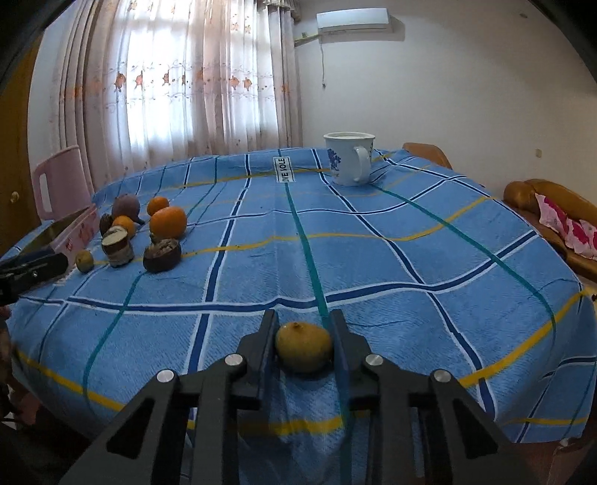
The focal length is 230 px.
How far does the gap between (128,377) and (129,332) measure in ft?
0.13

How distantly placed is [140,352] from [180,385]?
2.71 inches

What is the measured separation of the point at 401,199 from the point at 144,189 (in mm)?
581

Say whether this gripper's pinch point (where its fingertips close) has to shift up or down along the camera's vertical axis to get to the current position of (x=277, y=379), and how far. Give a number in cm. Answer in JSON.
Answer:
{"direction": "down", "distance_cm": 2.1}

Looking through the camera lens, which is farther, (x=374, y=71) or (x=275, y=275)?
(x=374, y=71)

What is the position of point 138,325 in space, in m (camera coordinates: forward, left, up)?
(0.124, 0.112, -0.048)

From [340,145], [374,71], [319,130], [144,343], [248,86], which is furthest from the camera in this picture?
[319,130]

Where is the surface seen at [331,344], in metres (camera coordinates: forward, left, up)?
(0.099, -0.014, -0.040)

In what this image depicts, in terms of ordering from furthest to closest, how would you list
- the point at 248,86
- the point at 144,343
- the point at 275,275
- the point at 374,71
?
the point at 374,71, the point at 248,86, the point at 275,275, the point at 144,343

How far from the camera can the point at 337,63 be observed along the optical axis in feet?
6.04

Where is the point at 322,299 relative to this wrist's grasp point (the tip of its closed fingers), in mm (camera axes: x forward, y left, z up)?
(13, -13, 10)

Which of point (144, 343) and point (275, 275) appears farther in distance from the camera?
point (275, 275)

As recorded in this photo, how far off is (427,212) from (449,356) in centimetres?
19.2

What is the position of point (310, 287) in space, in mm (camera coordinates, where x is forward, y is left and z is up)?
(152, -6, -21)

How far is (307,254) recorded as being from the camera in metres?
0.18

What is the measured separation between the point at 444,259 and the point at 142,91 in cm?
159.0

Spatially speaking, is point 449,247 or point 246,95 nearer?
point 449,247

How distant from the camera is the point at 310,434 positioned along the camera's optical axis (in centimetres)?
7.3

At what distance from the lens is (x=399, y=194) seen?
1.018 ft

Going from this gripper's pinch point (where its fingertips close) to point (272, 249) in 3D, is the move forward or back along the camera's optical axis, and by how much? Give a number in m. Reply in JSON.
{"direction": "forward", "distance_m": 0.065}

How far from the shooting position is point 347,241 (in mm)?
198

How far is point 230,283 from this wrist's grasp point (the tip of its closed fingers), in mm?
63

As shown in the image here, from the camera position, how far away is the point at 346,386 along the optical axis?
0.07 metres

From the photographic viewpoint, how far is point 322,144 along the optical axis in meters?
2.42

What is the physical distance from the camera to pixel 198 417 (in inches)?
1.90

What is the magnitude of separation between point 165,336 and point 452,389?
149mm

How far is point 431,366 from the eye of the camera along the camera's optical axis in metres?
0.09
